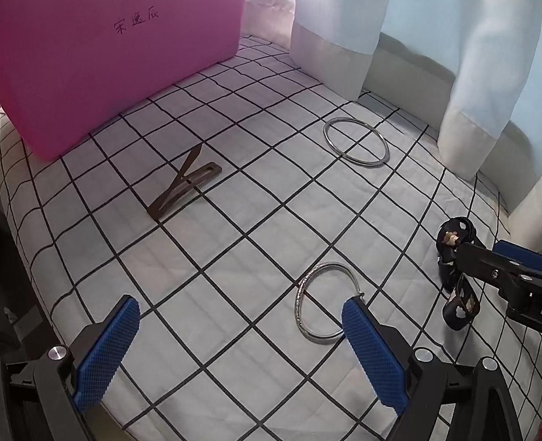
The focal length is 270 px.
(1) Give the pixel coordinates of the pink bin. Answer null if you can't see it.
Solution: (102, 54)
(2) Give me the depth of the brown hair clip. A rough figure will do. Answer null if you can't see it.
Solution: 19 cm
(3) I want the one farther from the camera, point (41, 325) or point (281, 208).
Solution: Point (41, 325)
